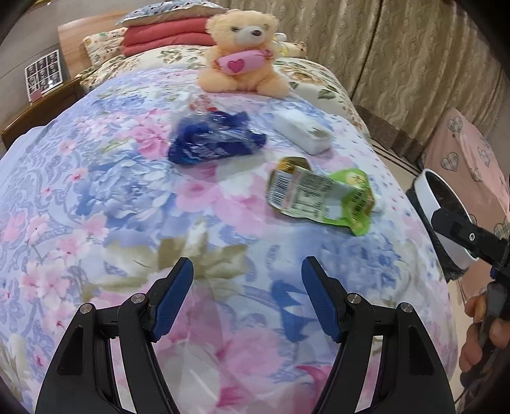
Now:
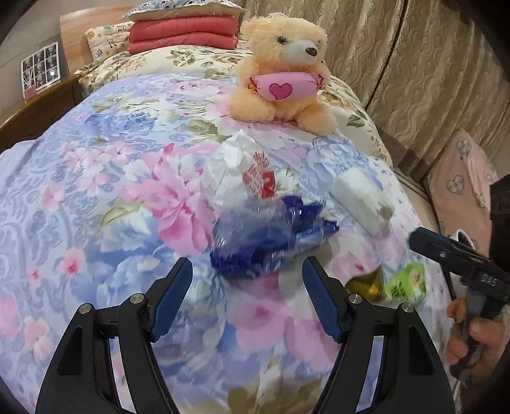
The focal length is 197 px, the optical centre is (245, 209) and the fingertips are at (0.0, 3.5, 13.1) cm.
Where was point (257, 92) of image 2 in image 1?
[220, 70]
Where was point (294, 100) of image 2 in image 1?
[250, 73]
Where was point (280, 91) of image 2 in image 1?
[235, 66]
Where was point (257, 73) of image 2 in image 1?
[220, 56]
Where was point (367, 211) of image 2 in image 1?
[300, 133]
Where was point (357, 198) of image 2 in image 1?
[291, 125]
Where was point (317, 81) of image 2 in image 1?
[264, 54]
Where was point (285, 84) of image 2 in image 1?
[238, 60]
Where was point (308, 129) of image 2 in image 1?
[266, 93]
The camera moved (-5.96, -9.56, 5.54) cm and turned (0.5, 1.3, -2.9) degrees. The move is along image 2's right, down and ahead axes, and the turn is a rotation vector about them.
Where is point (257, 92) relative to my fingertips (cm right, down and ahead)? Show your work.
Match in image 1: (220, 70)
Lens distortion: too large to triangulate
Estimated depth ≈ 25.5 cm
Right of the camera ≈ 1.8 cm
Down from the camera ≈ -17.3 cm
From the fingertips = (right, down, depth) − fingertips = (1.8, -17.3, 25.5) − (0.0, 3.5, 13.1) = (1.8, -20.8, 12.4) cm
Between the fingers? no
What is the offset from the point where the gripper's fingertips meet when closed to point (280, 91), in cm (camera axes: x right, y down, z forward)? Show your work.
Match in image 1: (235, 66)
Lens distortion: too large to triangulate
Estimated depth ≈ 23.9 cm
Right of the camera ≈ 4.9 cm
Down from the camera ≈ -16.6 cm
From the fingertips = (right, down, depth) − fingertips = (4.9, -16.6, 23.9) − (0.0, 3.5, 13.1) = (4.9, -20.1, 10.8) cm
Between the fingers? no
